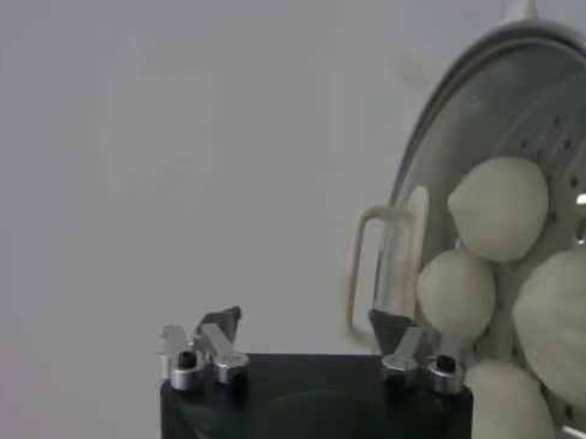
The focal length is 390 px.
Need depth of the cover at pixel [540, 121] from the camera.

11.0 in.

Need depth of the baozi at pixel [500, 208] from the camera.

10.6 in.

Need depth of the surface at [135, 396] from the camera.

21.7 in.

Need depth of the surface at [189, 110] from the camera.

23.0 in.

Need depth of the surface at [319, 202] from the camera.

22.8 in.

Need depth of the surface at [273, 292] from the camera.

22.3 in.

